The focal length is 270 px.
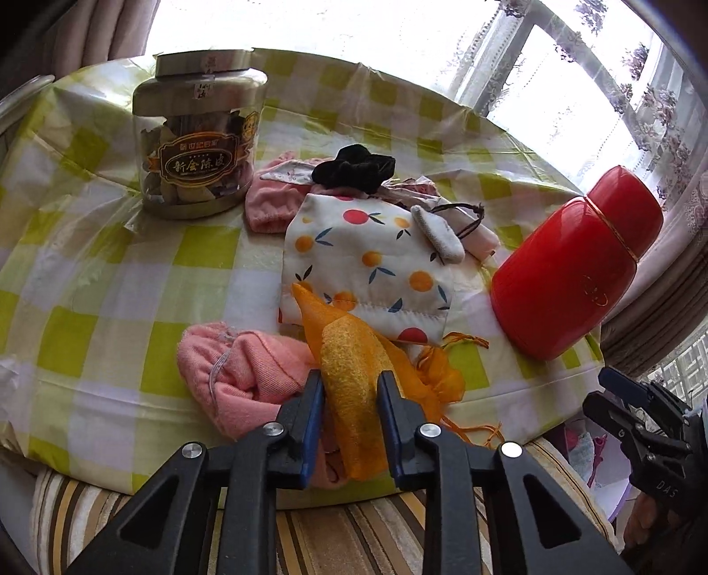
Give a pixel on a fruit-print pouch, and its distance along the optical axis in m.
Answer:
[367, 261], 0.194 m

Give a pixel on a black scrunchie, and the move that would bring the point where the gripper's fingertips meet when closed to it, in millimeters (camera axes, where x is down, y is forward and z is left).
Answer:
[354,170], offset (-154, 91, -5)

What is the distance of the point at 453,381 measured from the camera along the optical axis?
18.5 cm

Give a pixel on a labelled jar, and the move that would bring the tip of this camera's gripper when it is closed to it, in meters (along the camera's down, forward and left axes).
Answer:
(199, 133), offset (-0.176, 0.036, 0.122)

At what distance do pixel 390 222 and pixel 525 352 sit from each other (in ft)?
0.69

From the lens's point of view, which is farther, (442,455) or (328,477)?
(328,477)

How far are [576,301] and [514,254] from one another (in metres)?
0.10

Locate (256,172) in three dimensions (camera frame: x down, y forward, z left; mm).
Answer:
(-156, 282, 109)

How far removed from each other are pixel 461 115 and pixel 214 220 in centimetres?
56.3

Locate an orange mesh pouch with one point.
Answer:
(350, 376)

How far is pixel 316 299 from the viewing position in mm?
153

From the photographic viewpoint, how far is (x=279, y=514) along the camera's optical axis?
12.4 cm

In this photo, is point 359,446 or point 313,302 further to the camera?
point 313,302

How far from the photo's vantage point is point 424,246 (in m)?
0.20

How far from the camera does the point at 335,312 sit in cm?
14.4

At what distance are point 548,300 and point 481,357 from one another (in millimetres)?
90

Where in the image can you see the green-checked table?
(89, 274)

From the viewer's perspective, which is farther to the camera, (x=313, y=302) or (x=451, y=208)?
(x=451, y=208)

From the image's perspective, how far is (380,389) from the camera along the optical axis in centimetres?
10.5

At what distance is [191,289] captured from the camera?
19.1 cm

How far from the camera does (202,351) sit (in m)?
0.13

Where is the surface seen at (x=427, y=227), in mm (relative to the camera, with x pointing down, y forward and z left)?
(-59, 196, -59)

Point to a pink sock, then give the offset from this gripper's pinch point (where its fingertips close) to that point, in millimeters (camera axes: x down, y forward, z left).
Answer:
(241,381), offset (2, -7, 52)
